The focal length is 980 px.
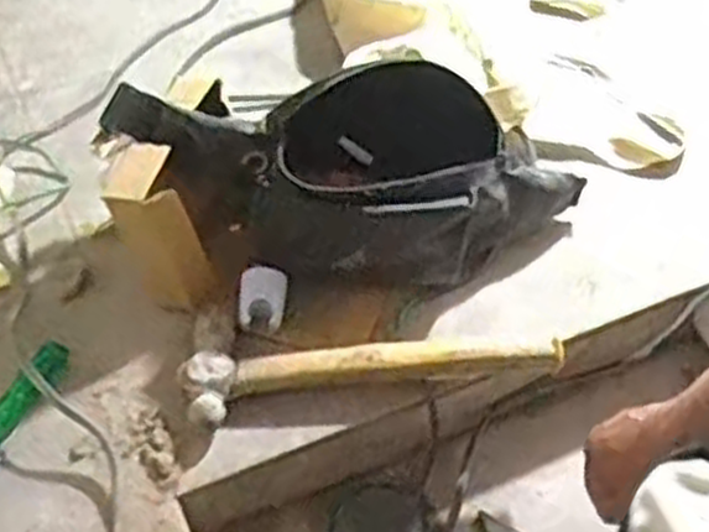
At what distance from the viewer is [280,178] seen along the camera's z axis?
32.16 inches

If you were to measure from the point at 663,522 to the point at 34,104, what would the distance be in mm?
832

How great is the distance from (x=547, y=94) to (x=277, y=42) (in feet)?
1.003

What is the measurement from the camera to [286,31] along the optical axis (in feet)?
3.649

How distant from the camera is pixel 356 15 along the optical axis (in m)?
1.059

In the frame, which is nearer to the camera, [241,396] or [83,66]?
[241,396]

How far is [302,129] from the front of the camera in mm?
858

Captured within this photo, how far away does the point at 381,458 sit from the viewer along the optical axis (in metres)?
0.837

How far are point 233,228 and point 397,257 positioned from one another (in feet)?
0.485

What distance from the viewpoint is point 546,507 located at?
843mm

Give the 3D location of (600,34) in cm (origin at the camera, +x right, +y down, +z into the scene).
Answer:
(28.4, -26.8, 113.1)

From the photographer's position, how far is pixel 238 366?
2.594 feet

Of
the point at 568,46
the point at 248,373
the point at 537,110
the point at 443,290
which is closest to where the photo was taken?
the point at 248,373

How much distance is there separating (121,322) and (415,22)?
0.419 metres

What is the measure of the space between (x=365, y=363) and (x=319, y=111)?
22.2cm

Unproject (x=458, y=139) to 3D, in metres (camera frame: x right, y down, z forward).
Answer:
(0.090, -0.110, 0.853)

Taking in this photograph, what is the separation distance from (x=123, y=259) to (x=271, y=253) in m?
0.134

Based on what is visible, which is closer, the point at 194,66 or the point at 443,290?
the point at 443,290

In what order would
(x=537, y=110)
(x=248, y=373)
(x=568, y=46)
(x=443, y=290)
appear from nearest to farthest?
1. (x=248, y=373)
2. (x=443, y=290)
3. (x=537, y=110)
4. (x=568, y=46)

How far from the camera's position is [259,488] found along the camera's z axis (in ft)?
2.669

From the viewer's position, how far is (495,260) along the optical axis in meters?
0.918

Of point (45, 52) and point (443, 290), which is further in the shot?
point (45, 52)

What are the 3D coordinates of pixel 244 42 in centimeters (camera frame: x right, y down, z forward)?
(-12.3, -25.0, 110.5)
